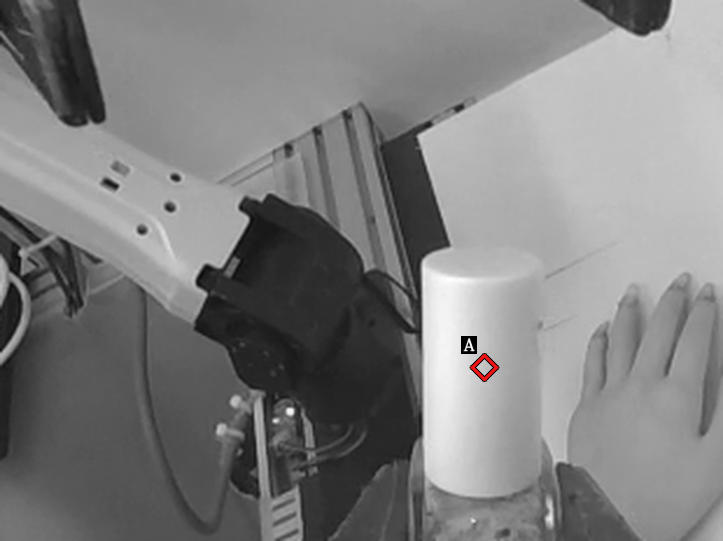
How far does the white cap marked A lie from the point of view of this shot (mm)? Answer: 115 millimeters
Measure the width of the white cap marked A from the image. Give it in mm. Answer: 15 millimeters
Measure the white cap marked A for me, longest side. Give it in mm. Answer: 33 millimeters
